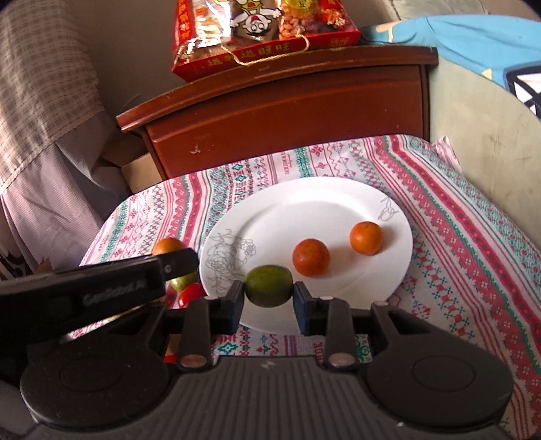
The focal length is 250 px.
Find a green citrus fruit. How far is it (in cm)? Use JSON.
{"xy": [268, 286], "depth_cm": 13.0}
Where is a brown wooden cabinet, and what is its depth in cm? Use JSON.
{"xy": [287, 114], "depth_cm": 32.7}
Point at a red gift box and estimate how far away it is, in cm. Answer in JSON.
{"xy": [264, 30], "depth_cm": 39.2}
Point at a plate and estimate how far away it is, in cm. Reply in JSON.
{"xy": [270, 216], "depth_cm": 28.8}
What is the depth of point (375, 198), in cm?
25.5
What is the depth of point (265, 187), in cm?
34.4
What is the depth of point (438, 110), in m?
0.307
